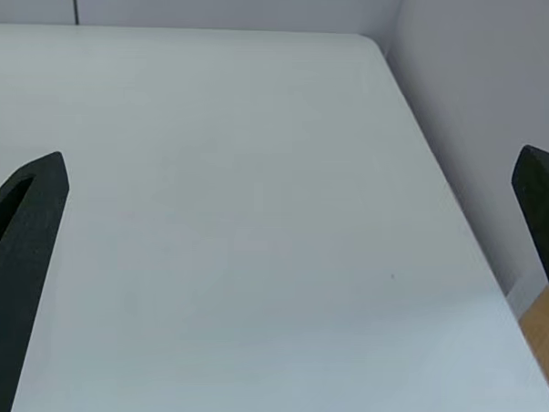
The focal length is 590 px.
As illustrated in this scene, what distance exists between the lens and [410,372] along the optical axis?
1.320 ft

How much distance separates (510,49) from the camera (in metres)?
0.515

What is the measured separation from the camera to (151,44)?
26.12 inches

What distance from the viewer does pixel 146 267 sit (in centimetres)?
43.2

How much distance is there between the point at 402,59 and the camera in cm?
72.6

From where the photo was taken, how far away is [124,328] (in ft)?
1.290

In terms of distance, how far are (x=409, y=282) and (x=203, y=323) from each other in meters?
0.163

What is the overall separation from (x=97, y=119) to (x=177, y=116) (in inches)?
3.03

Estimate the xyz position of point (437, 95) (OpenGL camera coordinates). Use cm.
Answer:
(17.3, 11.9, -63.9)

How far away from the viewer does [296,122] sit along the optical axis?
589mm

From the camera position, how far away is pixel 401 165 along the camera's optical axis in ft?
1.847

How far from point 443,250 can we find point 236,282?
17.5cm

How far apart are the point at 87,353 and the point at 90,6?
1.434 ft

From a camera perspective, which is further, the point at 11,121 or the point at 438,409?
the point at 11,121

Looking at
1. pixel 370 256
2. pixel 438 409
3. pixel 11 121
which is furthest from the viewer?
pixel 11 121

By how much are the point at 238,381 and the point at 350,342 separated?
0.085 m

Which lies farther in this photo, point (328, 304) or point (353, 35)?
point (353, 35)

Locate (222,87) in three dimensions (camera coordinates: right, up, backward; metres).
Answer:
(-0.056, 0.126, -0.618)

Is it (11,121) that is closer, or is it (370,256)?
(370,256)

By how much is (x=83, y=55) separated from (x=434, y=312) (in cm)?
44.9

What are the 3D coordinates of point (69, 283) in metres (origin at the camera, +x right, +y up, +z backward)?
(-0.147, -0.056, -0.412)

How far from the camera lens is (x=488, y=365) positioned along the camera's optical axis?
416mm

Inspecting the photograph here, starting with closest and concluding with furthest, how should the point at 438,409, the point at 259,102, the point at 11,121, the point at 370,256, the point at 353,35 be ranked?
1. the point at 438,409
2. the point at 370,256
3. the point at 11,121
4. the point at 259,102
5. the point at 353,35
